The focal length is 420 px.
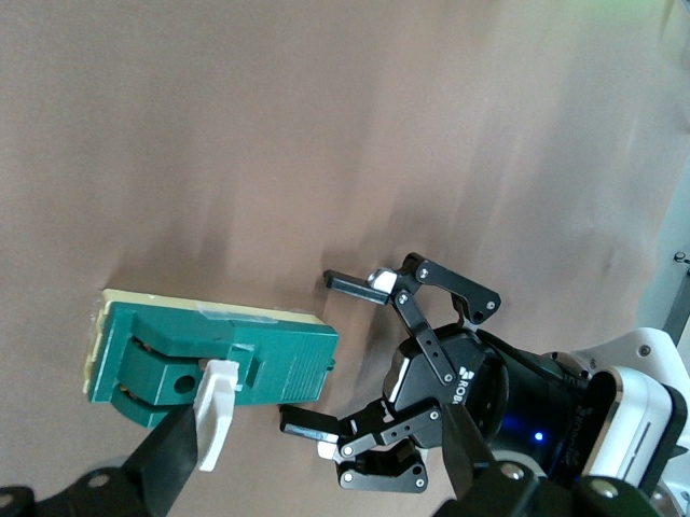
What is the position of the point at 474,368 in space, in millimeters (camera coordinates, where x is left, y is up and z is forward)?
(-78, -66, 254)

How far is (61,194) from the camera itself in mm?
169

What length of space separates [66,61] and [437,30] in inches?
7.97

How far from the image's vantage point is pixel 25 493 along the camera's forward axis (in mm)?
98

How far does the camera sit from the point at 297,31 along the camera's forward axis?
20.7cm

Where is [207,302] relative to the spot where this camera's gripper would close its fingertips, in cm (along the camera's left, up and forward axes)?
(6.2, 3.8, 5.3)

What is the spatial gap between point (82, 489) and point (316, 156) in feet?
0.594

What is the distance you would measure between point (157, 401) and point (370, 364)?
0.169m

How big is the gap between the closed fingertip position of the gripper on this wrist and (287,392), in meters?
0.068

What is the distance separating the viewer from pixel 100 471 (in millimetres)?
106

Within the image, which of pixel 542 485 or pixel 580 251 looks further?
pixel 580 251

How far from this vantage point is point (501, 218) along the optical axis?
1.150ft

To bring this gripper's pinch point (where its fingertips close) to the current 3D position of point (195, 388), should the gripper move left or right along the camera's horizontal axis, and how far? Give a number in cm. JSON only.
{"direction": "left", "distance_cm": 5.4}

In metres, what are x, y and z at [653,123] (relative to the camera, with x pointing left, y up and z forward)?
(-0.348, 0.156, 0.470)

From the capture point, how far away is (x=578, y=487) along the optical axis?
97mm

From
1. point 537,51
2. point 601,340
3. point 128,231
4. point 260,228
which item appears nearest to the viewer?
point 128,231

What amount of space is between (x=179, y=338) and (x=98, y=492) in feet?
0.242

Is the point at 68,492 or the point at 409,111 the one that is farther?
the point at 409,111

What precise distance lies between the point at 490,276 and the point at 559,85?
0.557 ft

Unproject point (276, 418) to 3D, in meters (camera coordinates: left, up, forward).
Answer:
(0.045, -0.101, 0.267)

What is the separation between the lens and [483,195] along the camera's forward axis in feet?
1.076

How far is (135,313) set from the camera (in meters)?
0.176

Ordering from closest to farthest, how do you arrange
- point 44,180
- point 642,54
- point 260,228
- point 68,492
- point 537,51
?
point 68,492, point 44,180, point 260,228, point 537,51, point 642,54

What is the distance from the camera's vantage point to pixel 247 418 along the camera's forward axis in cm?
25.3

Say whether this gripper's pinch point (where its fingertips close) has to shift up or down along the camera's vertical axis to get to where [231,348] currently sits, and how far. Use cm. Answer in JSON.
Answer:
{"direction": "up", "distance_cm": 2.1}

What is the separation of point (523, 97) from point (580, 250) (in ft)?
0.676

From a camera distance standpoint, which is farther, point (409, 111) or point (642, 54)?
point (642, 54)
